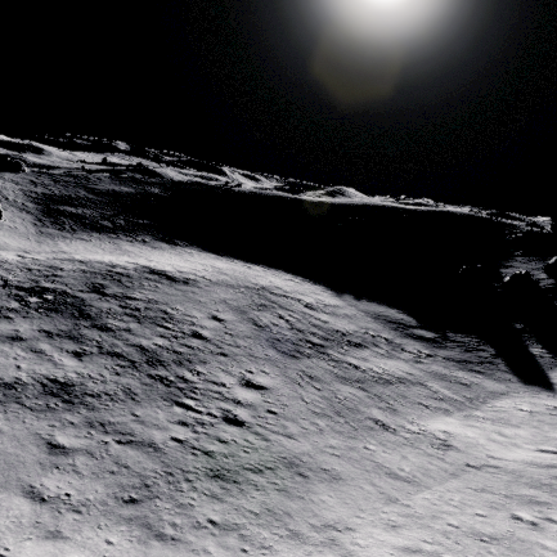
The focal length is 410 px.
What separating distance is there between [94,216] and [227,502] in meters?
47.1

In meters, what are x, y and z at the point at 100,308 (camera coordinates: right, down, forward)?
(-10.71, 1.77, 25.72)

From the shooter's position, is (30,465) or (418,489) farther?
(418,489)

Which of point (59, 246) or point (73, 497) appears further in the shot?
point (59, 246)

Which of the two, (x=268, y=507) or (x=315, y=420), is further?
(x=315, y=420)

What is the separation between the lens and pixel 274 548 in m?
11.3

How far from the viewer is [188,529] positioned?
11.6 m

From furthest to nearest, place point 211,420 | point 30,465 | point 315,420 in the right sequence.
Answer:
point 315,420 → point 211,420 → point 30,465

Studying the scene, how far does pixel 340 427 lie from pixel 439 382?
30.1 ft

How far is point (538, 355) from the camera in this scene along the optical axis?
26976 mm

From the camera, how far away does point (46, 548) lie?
10420 mm

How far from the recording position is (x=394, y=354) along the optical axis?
27.2 m

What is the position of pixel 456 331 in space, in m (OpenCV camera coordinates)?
(14.12, 4.17, 32.07)

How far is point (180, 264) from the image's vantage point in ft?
130

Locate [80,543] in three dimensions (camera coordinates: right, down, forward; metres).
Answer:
(-4.85, 6.53, 10.71)

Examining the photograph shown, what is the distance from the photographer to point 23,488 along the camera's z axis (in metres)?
12.2

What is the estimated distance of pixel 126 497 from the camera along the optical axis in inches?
492

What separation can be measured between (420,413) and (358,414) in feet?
11.4

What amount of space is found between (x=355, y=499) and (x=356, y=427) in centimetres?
461

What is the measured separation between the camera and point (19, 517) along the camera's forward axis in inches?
442

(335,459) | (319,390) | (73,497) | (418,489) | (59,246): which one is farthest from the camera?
(59,246)

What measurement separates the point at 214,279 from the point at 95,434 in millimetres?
21085

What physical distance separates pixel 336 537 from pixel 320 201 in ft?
218
